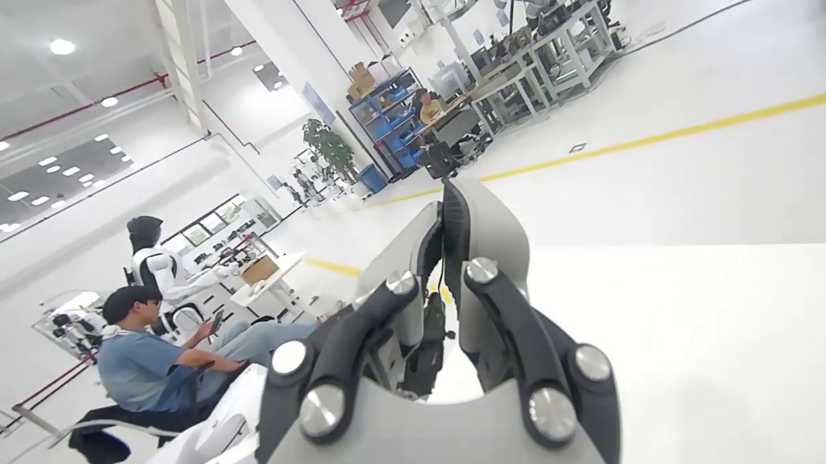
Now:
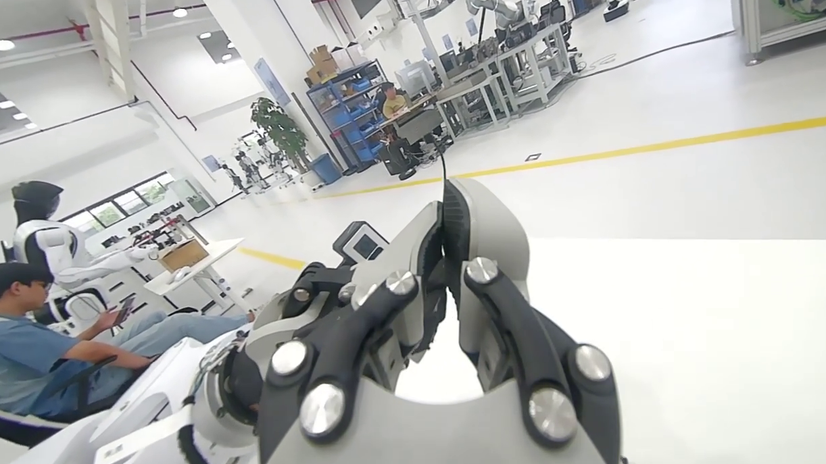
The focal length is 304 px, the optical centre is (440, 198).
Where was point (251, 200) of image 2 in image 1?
[310, 213]
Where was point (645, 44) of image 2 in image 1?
[701, 5]
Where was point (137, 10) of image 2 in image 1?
[203, 55]
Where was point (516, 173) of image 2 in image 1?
[558, 166]
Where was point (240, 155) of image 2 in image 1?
[297, 173]
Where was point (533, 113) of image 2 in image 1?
[575, 100]
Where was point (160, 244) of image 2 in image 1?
[239, 262]
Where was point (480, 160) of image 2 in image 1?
[522, 155]
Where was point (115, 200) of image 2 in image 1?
[201, 222]
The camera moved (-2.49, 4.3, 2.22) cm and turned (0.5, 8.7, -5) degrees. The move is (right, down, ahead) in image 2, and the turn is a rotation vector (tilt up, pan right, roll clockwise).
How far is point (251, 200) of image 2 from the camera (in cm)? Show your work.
Same point in image 1: (310, 213)
Lens distortion: small
Corrected for the turn = (310, 213) rotated by (-0.5, -8.7, 5) degrees = (250, 203)
Parallax in y = 203 - 200 = 3 px, too small to triangulate
Estimated depth ~ 623.8 cm
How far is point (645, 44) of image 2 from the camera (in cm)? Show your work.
Same point in image 1: (701, 5)
Lens distortion: small
Corrected for the turn = (701, 5) rotated by (-0.5, -8.7, 5) degrees = (642, 48)
Parallax in y = 48 - 44 = 4 px, too small to triangulate
Estimated depth ~ 383.6 cm
